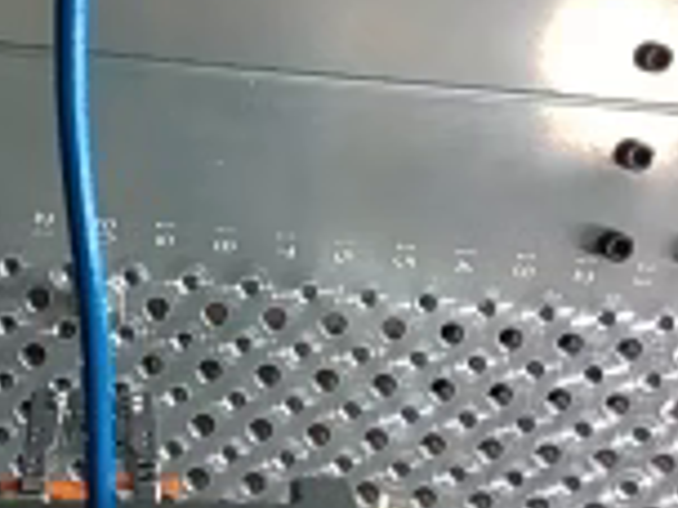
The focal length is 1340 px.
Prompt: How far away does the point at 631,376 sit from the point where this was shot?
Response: about 48 centimetres

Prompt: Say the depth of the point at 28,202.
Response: about 43 centimetres

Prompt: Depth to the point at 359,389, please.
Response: about 46 centimetres

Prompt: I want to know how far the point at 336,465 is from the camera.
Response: about 47 centimetres

